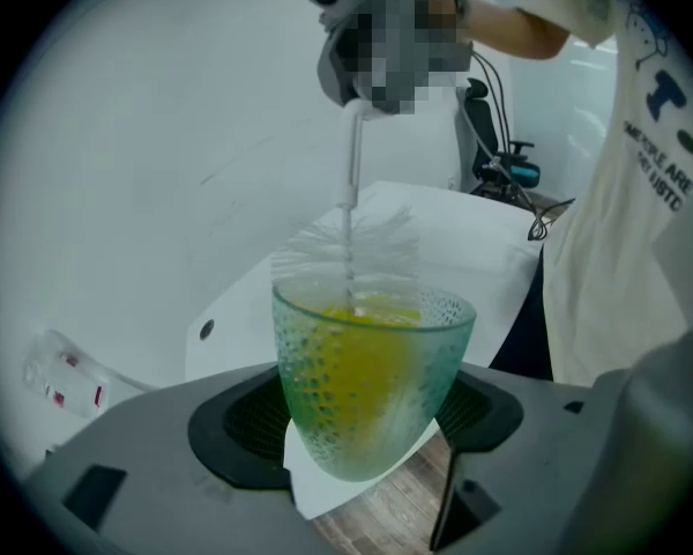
How much further away from here is the spot at pixel (x=506, y=189) than the cup at (x=372, y=378)? 112.4 centimetres
How much further away from here is the spot at pixel (x=207, y=296) than the spot at pixel (x=442, y=258)? 35.7 centimetres
How much further away from here is the spot at pixel (x=475, y=169) than the spot at pixel (x=410, y=169)? 22.6 centimetres
Please report the distance between the lens and the spot at pixel (x=288, y=155). 59.7 centimetres
What is the depth value of the spot at pixel (x=200, y=213)? 52.0 centimetres
